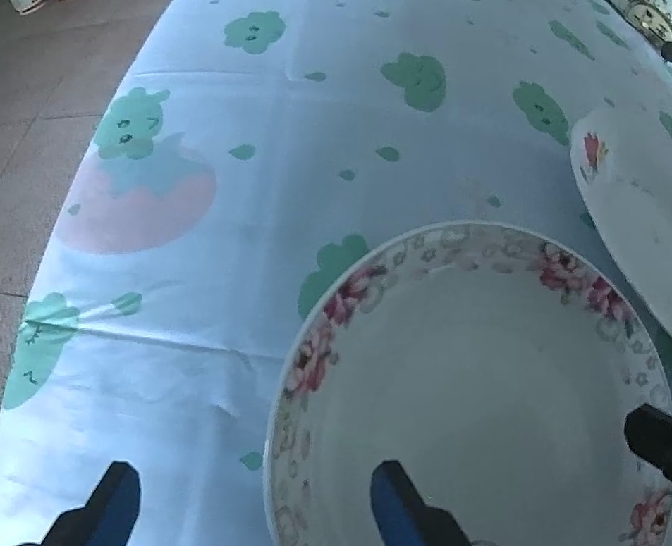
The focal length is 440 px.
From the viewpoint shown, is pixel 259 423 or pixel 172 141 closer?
pixel 259 423

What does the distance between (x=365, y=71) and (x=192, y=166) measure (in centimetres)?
13.6

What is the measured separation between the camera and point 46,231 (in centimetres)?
110.8

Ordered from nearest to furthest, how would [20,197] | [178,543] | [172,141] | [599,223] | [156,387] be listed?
[178,543], [156,387], [599,223], [172,141], [20,197]

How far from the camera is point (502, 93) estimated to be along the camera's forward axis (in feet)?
0.922

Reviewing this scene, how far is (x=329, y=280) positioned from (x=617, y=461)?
15.7cm

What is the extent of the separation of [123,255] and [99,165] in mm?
66

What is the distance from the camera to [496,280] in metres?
0.172

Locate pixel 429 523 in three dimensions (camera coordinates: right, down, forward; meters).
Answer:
(0.022, 0.051, 0.079)

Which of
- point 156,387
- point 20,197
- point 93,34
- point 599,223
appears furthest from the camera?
point 93,34

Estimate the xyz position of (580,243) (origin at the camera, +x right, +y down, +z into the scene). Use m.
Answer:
(0.144, -0.024, 0.224)

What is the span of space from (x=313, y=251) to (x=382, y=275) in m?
0.052

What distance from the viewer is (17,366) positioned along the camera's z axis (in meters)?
0.153

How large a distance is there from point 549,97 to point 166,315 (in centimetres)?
31.6

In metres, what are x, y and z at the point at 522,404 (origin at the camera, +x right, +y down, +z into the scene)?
(0.082, 0.052, 0.168)

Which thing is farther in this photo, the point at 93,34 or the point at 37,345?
the point at 93,34

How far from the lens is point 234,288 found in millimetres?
183

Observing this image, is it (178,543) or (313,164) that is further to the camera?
(313,164)

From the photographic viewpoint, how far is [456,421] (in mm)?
161

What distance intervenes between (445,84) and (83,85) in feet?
5.654

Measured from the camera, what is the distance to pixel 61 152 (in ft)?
4.143

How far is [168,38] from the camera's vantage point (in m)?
0.276

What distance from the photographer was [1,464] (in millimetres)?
131
